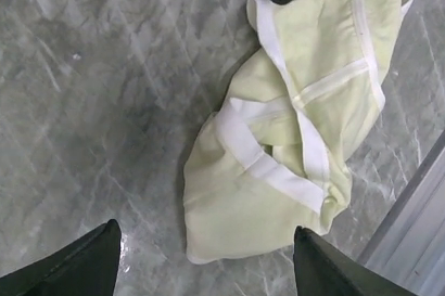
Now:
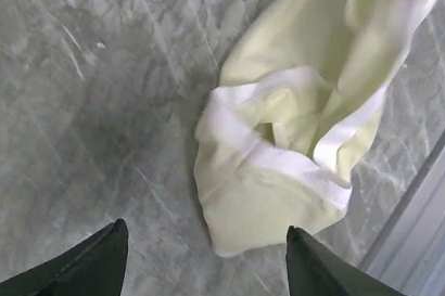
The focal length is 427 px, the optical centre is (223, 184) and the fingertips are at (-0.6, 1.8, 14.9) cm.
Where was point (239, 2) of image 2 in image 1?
[219, 12]
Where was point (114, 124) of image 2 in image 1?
[90, 134]
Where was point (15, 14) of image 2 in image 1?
out of view
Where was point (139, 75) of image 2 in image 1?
[116, 85]
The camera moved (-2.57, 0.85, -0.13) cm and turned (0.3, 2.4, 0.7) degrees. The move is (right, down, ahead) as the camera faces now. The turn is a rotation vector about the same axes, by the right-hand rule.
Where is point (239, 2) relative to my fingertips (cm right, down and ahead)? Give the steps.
Same point in image 1: (219, 12)
Lens distortion: small
Corrected for the turn = (219, 12) rotated by (-0.3, -2.4, -0.7) degrees = (199, 15)
Disparity in x = 199 - 239 = -40 px
Pixels from centre = 199 - 223 = -24 px
Depth = (focal length * move right - pixels from centre * move ahead) / disparity = (427 * (-2.57) - (-24) * (-0.13)) / (-40) = (-1097.39 - 3.12) / (-40) = -1100.51 / (-40) = 27.5 cm
Right of the camera = (x - centre x) * depth / focal length = (239 - 223) * 27.5 / 427 = 1.0 cm
Down from the camera = (y - centre y) * depth / focal length = (2 - 184) * 27.5 / 427 = -11.7 cm
Offset = (right, down, depth) - fingertips = (1.0, -11.7, 27.5) - (-0.6, 1.8, 14.9) = (1.6, -13.5, 12.6) cm
If I closed now, would that point be between the fingertips? no
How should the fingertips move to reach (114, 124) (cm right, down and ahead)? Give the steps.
Same point in image 1: (90, 134)
Lens distortion: small
Corrected for the turn = (90, 134) rotated by (-0.3, -2.4, -0.7) degrees = (70, 137)
Disparity in x = 70 - 114 = -44 px
Pixels from centre = 70 - 223 = -153 px
Depth = (focal length * move right - pixels from centre * move ahead) / disparity = (427 * (-2.57) - (-153) * (-0.13)) / (-44) = (-1097.39 - 19.89) / (-44) = -1117.28 / (-44) = 25.4 cm
Right of the camera = (x - centre x) * depth / focal length = (114 - 223) * 25.4 / 427 = -6.5 cm
Down from the camera = (y - centre y) * depth / focal length = (124 - 184) * 25.4 / 427 = -3.6 cm
Offset = (right, down, depth) - fingertips = (-6.5, -3.6, 25.4) - (-0.6, 1.8, 14.9) = (-5.9, -5.4, 10.5) cm
If I closed now, would that point be between the fingertips? no
